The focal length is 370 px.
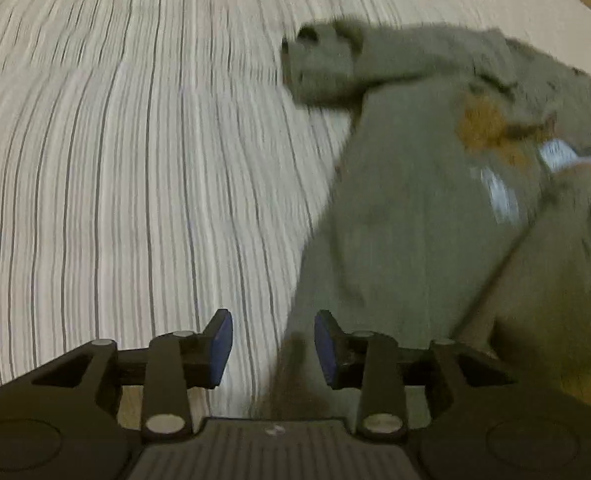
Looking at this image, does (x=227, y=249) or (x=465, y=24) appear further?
(x=465, y=24)

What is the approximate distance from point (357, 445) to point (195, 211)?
0.559ft

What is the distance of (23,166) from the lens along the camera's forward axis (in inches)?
7.26

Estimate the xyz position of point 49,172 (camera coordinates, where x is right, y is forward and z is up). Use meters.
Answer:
(-0.150, 0.188, 0.040)

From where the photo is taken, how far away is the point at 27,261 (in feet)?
0.550

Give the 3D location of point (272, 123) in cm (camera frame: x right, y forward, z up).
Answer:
(-1.5, 23.9, 7.8)

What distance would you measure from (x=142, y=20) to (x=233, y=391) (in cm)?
28.7

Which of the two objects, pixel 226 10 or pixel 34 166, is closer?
pixel 34 166

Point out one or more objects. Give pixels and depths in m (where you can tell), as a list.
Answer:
- striped bedspread (83, 209): 0.187 m
- grey garment (456, 209)
- rumpled grey shirt (431, 209)

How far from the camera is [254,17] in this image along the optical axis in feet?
0.911

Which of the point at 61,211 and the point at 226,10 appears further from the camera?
the point at 226,10

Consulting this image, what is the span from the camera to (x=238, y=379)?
17.9 centimetres

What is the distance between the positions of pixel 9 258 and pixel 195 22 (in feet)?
0.757

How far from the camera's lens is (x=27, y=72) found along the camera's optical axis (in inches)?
8.18

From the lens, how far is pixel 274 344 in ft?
0.622

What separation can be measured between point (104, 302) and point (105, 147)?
0.319 ft

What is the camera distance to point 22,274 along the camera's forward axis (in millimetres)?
164

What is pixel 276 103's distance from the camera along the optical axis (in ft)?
0.809
